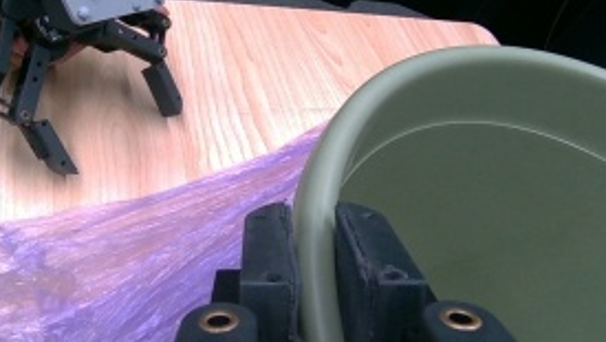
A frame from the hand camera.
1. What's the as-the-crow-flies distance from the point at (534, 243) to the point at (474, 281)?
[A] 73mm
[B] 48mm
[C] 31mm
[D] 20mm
C
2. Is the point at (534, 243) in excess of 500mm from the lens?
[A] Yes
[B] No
B
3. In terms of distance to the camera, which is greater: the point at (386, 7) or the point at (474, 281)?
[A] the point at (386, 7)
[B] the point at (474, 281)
A
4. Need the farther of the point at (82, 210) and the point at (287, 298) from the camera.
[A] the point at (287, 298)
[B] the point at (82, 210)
B
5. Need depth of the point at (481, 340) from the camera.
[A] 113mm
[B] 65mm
B
